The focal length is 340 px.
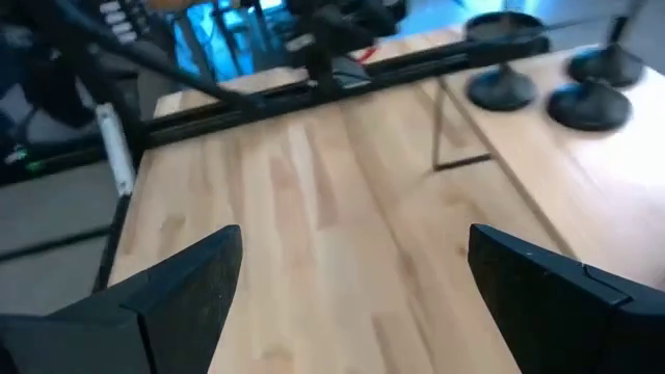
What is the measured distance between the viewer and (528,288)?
79 mm

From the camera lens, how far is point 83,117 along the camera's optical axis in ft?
2.026

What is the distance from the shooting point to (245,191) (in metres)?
0.534

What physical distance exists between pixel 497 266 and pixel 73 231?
0.632 metres

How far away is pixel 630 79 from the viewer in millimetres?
325

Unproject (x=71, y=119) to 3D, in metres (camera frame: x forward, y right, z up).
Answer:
(0.629, -0.489, 0.128)

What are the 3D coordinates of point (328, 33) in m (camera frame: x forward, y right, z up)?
(0.387, -0.003, 0.178)

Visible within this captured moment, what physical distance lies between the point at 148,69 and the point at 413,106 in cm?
45.9

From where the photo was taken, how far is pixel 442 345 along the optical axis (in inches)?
13.41

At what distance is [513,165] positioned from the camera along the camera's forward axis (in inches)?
11.56

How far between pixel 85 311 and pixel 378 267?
14.71 inches

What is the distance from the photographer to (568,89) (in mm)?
322

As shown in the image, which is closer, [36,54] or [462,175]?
[462,175]

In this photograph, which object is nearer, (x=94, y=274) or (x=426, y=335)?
(x=426, y=335)

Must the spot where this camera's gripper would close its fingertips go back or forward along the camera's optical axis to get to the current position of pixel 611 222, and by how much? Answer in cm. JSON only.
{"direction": "forward", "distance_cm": 13.6}

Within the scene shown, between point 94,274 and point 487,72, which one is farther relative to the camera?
point 94,274

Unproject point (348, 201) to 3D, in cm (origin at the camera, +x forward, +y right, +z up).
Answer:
(48.9, 2.5, -1.8)

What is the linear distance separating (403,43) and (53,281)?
0.755 metres

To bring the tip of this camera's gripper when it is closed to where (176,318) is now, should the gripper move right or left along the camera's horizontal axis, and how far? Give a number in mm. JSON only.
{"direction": "left", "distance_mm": 42}

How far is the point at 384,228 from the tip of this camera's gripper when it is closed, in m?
0.345

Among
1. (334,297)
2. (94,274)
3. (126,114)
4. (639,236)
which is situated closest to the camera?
(639,236)

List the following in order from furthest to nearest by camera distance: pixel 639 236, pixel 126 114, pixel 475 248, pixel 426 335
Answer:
pixel 126 114
pixel 426 335
pixel 639 236
pixel 475 248

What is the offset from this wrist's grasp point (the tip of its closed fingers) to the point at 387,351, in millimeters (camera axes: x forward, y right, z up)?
(235, 47, -149)

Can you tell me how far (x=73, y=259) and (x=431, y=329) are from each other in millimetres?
508

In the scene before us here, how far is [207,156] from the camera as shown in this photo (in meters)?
0.608

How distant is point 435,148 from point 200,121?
17.51 inches

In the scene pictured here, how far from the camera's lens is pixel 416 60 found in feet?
2.210
